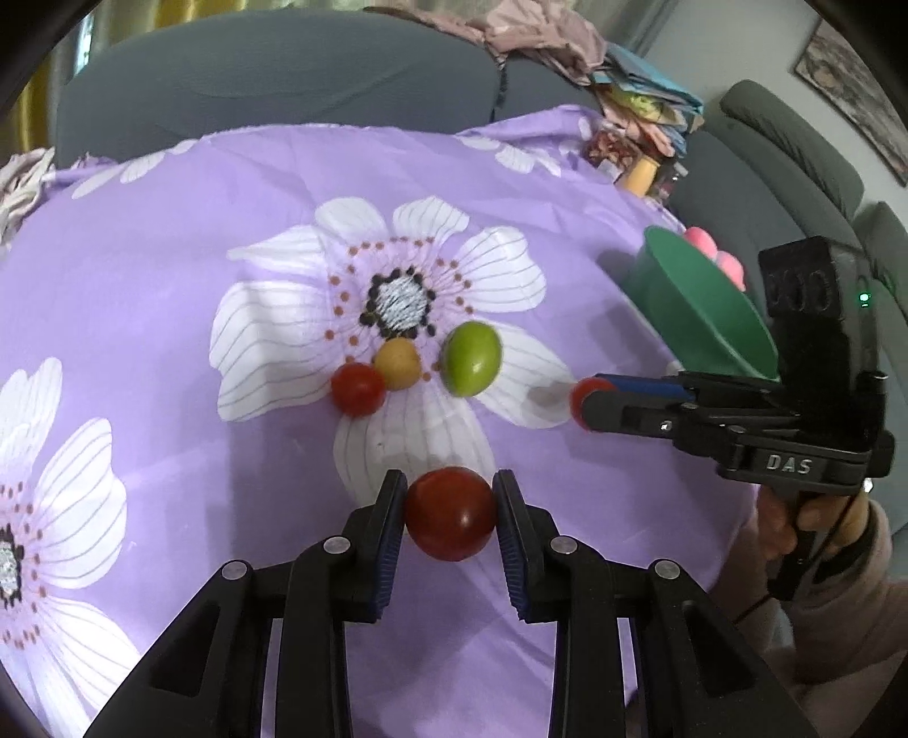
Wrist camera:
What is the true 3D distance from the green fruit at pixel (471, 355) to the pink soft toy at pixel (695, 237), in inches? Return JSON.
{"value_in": 25.9}

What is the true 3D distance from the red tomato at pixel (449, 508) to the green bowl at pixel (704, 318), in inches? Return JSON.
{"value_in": 9.4}

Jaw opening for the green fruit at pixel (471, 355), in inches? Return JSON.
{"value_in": 1.3}

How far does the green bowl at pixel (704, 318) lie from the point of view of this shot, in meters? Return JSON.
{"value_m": 0.211}

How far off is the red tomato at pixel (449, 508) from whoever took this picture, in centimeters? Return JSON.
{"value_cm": 10.2}

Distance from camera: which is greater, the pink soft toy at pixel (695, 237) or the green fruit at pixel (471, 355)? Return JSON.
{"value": "pink soft toy"}

